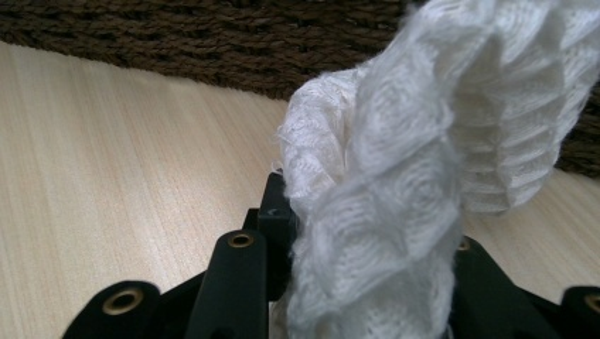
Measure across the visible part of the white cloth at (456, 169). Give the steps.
Physical size ≈ 6.3 cm
Endpoints: (283, 169), (551, 169)
Size in the image = 551 - 283 = 268 px
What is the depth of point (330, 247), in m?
0.060
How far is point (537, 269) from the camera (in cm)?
11.4
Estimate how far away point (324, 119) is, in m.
0.079
